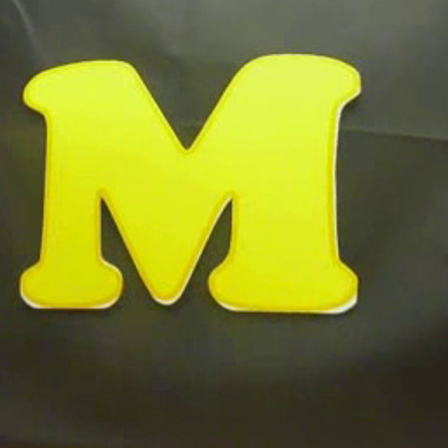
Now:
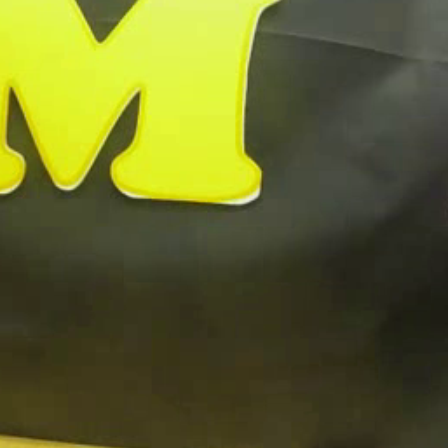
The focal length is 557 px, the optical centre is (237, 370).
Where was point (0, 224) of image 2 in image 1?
[101, 336]
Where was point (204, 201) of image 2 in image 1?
[303, 311]
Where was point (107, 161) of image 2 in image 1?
[204, 274]
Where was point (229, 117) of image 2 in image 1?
[322, 224]
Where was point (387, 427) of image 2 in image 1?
out of view
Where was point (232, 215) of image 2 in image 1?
[331, 322]
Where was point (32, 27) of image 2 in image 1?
[116, 132]
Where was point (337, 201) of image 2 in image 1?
[431, 300]
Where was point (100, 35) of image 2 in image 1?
[185, 141]
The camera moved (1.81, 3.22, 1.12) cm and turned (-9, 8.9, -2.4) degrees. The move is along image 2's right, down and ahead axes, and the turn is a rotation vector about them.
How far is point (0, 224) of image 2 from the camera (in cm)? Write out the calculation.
Match in image 1: (101, 336)
Lens distortion: too large to triangulate
Depth ≈ 50.1 cm
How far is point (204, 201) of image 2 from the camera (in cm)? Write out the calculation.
Match in image 1: (303, 311)
Lens distortion: too large to triangulate
Depth ≈ 50.0 cm
